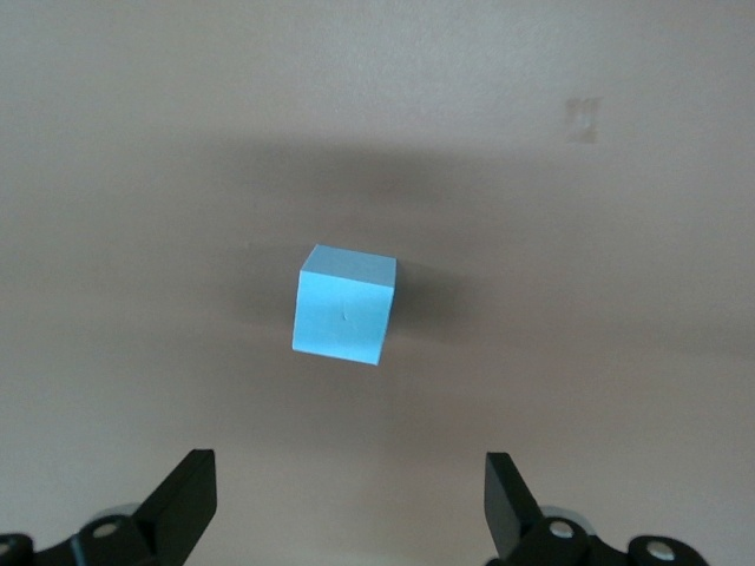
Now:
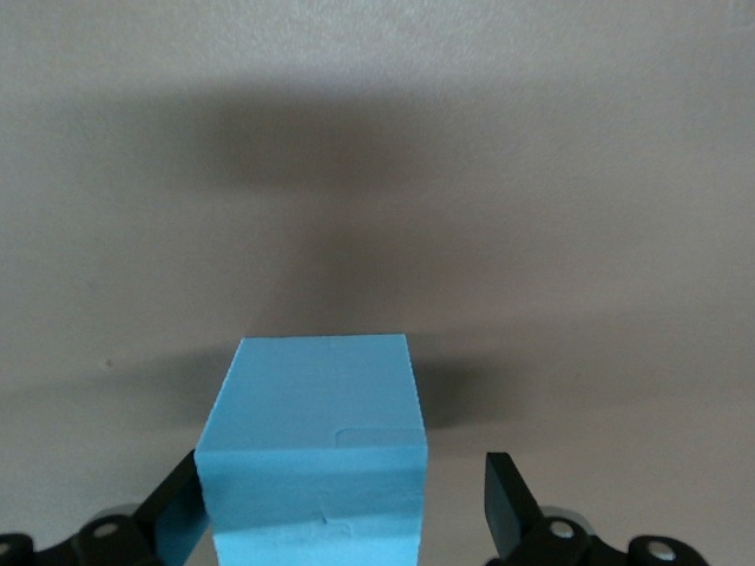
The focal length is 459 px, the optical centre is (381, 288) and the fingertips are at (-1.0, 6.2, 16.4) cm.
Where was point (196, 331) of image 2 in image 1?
[295, 237]
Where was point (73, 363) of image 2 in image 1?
[232, 240]
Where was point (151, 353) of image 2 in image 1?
[271, 243]
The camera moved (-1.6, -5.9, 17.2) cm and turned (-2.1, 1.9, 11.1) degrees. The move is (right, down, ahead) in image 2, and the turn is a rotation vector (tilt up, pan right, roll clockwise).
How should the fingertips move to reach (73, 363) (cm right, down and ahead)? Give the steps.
In image 1: (232, 240)
Lens distortion: small
Without the rotation = (232, 240) rotated by (2.1, -1.9, -11.1) degrees = (206, 254)
Disparity in x = 206 − 73 = 133 px
Pixels from centre = 206 − 381 = -175 px
Depth = (focal length × move right − pixels from centre × move ahead) ÷ disparity = (459 × (-1.6) − (-175) × 17.2) ÷ 133 = (-734.4 − (-3010)) ÷ 133 = 2275.6 ÷ 133 = 17.1 cm
Right of the camera ≈ -11.6 cm
Down from the camera ≈ 2.9 cm
From the fingertips = (right, down, depth) − fingertips = (-11.6, 2.9, 17.1) − (-1.0, 6.2, 16.4) = (-10.6, -3.3, 0.7) cm
Between the fingers? no
